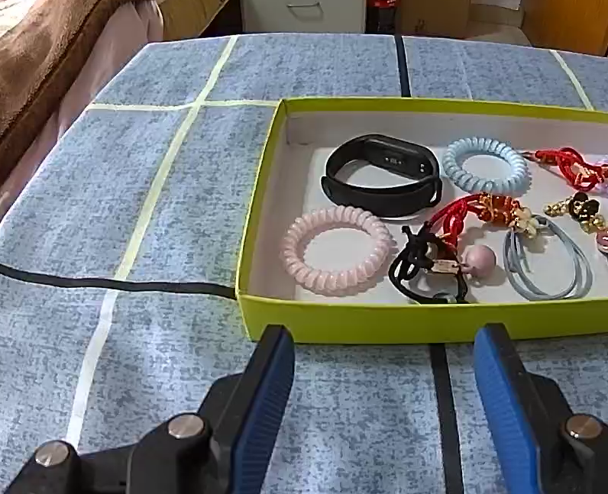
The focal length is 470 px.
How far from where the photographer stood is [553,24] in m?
1.228

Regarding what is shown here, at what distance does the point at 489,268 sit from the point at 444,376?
5.8 cm

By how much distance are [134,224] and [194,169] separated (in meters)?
0.055

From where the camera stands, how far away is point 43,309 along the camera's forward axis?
0.219m

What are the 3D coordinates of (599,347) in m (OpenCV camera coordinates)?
(0.136, 0.050, 0.185)

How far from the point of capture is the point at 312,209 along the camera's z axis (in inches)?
10.14

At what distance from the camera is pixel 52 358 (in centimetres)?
19.9

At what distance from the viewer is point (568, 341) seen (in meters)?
0.190

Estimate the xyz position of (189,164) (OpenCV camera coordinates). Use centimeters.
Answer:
(-7.4, -5.1, 29.1)

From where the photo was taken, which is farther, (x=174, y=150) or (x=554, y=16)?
(x=554, y=16)

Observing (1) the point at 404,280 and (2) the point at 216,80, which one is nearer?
(1) the point at 404,280

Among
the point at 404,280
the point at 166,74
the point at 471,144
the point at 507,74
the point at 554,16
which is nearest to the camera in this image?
the point at 404,280

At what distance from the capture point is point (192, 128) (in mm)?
318

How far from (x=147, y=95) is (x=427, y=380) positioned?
11.95 inches

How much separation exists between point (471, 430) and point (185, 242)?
0.168 m

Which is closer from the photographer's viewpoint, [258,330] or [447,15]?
[258,330]

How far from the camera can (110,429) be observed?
7.01 inches

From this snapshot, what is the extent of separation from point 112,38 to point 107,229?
0.563m

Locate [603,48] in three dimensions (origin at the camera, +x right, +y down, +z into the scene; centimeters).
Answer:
(72.6, -49.1, 91.2)

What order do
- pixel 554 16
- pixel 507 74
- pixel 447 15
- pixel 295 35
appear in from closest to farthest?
pixel 507 74 → pixel 295 35 → pixel 554 16 → pixel 447 15

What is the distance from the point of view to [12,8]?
837 mm

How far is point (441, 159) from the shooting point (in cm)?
28.0

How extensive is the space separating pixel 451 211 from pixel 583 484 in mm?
181
